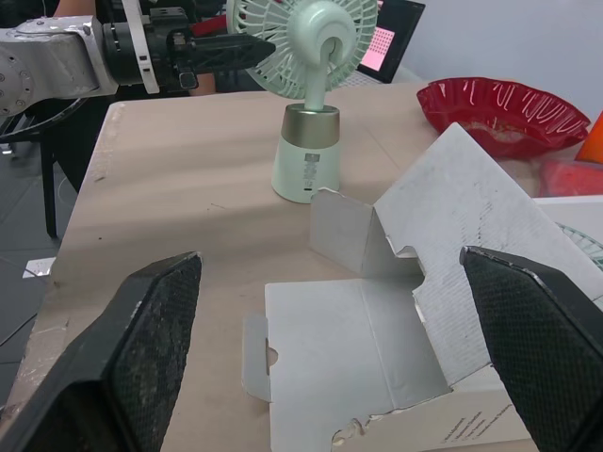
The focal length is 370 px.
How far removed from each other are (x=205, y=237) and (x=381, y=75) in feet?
2.653

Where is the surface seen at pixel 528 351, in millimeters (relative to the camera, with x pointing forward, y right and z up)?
(73, 45, -25)

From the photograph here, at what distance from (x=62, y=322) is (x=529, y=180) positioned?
52.5 cm

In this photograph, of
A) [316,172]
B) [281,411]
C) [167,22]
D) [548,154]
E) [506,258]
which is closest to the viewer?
[506,258]

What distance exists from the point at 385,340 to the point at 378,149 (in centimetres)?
30.3

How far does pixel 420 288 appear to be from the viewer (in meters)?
0.204

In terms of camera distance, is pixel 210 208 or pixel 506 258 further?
pixel 210 208

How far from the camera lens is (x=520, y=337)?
75mm

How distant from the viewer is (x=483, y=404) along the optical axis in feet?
0.591

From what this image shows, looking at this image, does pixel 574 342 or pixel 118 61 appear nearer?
pixel 574 342

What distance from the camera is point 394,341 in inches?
10.96

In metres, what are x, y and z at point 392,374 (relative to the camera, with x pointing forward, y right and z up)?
(0.258, 0.062, -0.104)

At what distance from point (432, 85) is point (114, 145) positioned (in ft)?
1.608

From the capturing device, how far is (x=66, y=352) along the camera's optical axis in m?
0.060

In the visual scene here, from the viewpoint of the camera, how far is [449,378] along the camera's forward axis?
0.543 feet

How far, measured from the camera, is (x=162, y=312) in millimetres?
73

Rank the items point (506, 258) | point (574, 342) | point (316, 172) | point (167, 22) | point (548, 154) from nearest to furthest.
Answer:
point (574, 342)
point (506, 258)
point (167, 22)
point (316, 172)
point (548, 154)

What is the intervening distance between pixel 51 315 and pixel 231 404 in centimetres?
16.8

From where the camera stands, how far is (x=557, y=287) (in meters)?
0.070

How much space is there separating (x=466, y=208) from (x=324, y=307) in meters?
0.145

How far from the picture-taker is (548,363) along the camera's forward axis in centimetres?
6.7

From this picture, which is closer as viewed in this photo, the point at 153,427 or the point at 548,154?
the point at 153,427

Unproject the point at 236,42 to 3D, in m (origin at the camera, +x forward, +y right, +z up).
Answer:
(0.312, -0.057, 0.156)
